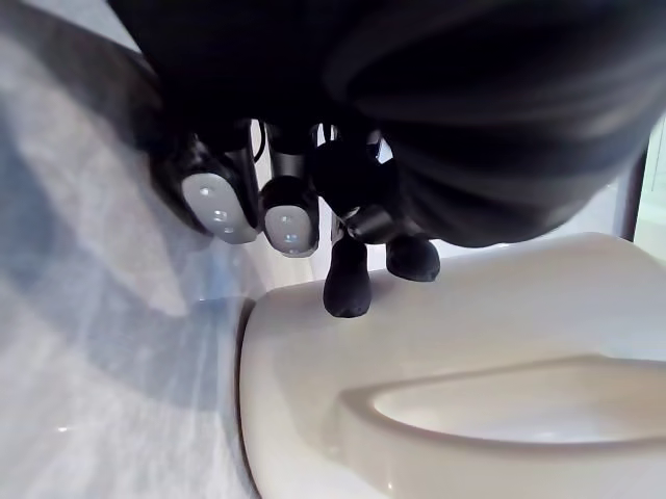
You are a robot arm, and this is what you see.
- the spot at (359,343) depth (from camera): 11.5 cm
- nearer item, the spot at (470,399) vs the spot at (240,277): the spot at (470,399)
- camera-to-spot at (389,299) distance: 12.2 cm
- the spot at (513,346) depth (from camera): 10.2 cm
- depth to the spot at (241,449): 11.5 cm
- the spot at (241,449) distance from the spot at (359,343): 5.7 cm
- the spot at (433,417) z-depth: 9.9 cm
